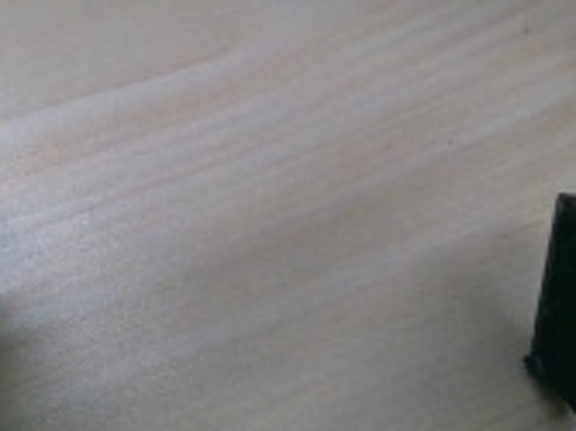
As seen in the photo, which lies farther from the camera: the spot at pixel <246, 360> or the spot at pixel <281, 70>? the spot at pixel <281, 70>
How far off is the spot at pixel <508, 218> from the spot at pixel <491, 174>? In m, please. ~0.008 m
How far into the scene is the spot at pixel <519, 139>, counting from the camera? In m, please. ~0.125 m
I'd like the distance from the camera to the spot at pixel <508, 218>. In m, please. ~0.118 m
